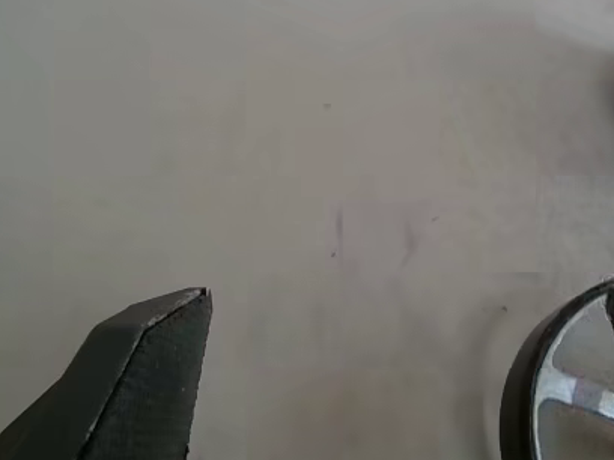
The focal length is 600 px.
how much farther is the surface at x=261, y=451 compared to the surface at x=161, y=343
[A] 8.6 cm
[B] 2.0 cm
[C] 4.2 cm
[C]

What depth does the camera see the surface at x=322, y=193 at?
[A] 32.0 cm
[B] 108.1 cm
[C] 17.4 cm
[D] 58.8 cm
[C]

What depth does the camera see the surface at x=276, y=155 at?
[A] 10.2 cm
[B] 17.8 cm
[B]

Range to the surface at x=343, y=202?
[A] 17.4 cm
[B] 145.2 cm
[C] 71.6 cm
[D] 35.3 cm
[A]

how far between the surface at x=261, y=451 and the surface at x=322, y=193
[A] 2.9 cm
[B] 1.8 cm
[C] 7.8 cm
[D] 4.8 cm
[C]

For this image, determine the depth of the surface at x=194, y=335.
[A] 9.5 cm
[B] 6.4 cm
[A]

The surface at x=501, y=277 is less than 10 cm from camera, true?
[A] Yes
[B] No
[B]

